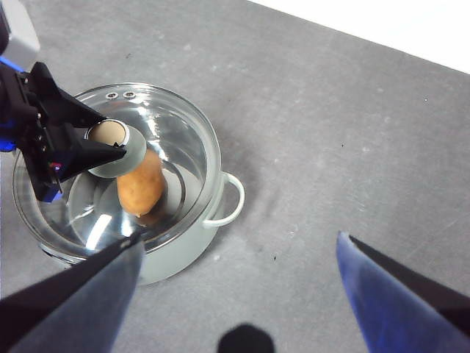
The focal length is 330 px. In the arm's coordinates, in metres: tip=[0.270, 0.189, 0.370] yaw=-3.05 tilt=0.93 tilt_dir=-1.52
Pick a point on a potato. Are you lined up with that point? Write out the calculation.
Potato: pixel (140, 186)
Where the gripper would land if lowered vertically: (221, 339)
Offset right in the image ≈ -0.111 m
Offset up in the image ≈ 0.161 m
Image right, in the arm's axes = (cos(yaw), sin(yaw)) = (cos(-3.05), sin(-3.05)) = (-0.996, -0.091)
Image up, in the arm's axes = (-sin(yaw), cos(yaw)) = (0.091, -0.996)
Move = offset right × image right + offset up × image up = -0.111 × (-0.996, -0.091) + 0.161 × (0.091, -0.996) = (0.125, -0.150) m
Goal = tip + move = (0.270, 0.189) + (0.125, -0.150) = (0.395, 0.039) m
Distance to move = √(0.125² + (-0.150)²) = 0.195 m
Lined up (within 0.02 m)? 0.195 ≥ 0.02, so no
